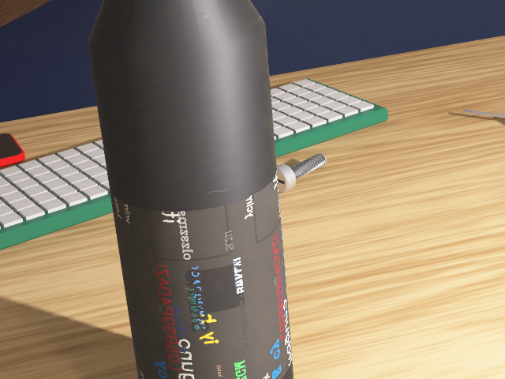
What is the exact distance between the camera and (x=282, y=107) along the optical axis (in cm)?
104.3

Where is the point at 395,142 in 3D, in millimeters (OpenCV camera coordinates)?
(131, -43, 983)

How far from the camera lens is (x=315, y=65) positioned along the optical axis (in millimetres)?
3637

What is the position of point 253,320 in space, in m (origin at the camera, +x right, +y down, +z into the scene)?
(0.001, 0.068, 0.557)

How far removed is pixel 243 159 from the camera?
0.522 meters

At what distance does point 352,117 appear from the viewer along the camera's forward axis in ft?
3.321

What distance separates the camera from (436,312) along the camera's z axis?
71.1 cm

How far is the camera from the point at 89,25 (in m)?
4.357

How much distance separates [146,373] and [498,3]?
3798 mm

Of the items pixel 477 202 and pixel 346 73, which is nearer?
pixel 477 202

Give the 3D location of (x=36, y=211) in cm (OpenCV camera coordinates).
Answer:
(-17.5, 1.8, 87.0)

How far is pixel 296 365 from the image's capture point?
2.190 feet

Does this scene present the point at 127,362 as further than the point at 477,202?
No

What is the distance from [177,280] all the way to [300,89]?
22.60 inches

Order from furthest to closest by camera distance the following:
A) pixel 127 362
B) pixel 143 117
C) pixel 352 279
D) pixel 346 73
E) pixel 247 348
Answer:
1. pixel 346 73
2. pixel 352 279
3. pixel 127 362
4. pixel 247 348
5. pixel 143 117

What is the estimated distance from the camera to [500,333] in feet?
2.235

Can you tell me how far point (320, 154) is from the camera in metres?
0.930

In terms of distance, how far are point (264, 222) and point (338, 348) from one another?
0.167 meters

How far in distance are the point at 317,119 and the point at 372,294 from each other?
30.2cm

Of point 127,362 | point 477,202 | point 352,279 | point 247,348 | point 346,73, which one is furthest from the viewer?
point 346,73

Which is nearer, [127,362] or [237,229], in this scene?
[237,229]

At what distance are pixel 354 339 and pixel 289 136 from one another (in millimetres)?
327

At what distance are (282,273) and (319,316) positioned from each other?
0.154m
